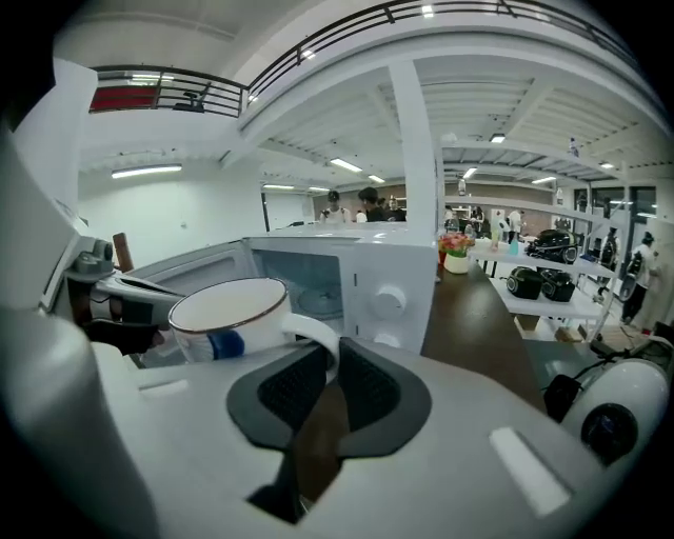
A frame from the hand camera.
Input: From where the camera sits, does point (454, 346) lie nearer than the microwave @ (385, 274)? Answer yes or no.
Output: No.
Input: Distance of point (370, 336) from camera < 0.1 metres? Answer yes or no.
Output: No.
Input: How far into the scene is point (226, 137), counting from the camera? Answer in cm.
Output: 173.5 centimetres.
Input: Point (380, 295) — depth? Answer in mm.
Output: 178 millimetres.
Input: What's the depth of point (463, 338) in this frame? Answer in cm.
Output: 30.3 centimetres.
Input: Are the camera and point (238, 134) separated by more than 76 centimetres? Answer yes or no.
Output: Yes.
